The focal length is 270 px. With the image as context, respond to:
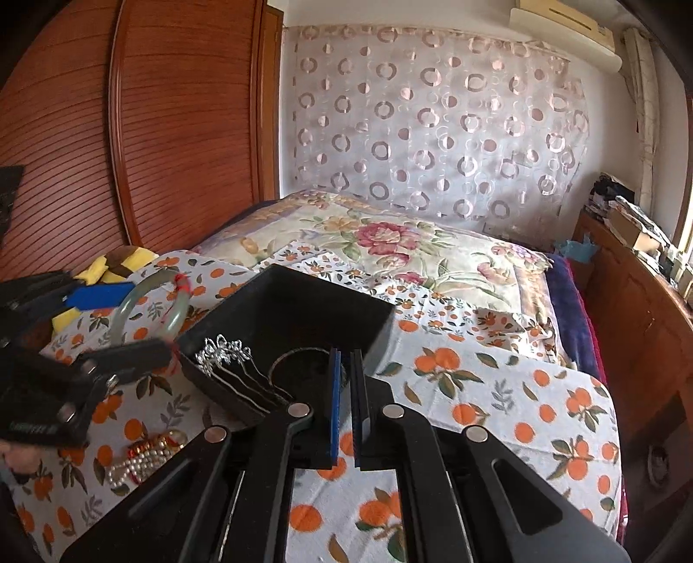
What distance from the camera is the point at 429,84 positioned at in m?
1.355

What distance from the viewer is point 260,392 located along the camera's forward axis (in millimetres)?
191

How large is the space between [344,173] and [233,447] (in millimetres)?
2156

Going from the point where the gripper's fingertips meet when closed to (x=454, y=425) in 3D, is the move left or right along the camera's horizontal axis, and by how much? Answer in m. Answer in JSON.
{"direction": "right", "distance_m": 0.084}

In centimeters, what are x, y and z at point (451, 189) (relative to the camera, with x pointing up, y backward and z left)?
(74.8, -173.6, -77.6)

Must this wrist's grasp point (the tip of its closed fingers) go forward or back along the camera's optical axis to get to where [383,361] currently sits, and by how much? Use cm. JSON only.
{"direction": "forward", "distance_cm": 10.3}

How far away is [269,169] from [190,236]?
1.332 m

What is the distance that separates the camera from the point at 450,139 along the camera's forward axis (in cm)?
153.7

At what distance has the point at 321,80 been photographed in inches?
62.46

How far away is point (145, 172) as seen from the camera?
0.639 meters

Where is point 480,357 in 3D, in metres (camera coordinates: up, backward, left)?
(-0.064, -0.232, -0.132)

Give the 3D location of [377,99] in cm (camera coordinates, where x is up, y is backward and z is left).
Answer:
(139.3, -155.3, -23.5)

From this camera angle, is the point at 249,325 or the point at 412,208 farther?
the point at 412,208

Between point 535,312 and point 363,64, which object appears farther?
point 363,64

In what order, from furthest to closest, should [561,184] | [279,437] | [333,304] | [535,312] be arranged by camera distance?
1. [561,184]
2. [535,312]
3. [333,304]
4. [279,437]

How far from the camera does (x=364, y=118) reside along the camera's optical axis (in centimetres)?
167.3

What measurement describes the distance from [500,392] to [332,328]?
6.60 inches

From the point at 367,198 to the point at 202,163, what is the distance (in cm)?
140.5

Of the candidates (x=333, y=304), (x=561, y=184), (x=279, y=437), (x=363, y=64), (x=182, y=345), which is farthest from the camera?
(x=363, y=64)

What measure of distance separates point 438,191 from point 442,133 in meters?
0.440

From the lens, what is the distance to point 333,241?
101.4 centimetres

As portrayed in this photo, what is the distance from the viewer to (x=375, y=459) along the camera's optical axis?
0.065 m

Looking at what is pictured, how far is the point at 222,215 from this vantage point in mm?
1081

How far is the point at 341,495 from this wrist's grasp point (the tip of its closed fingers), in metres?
0.097

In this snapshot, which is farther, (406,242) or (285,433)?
(406,242)

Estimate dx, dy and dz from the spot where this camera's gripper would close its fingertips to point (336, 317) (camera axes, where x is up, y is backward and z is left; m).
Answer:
(0.015, -0.104, 0.009)

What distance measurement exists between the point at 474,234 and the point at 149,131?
139.9 cm
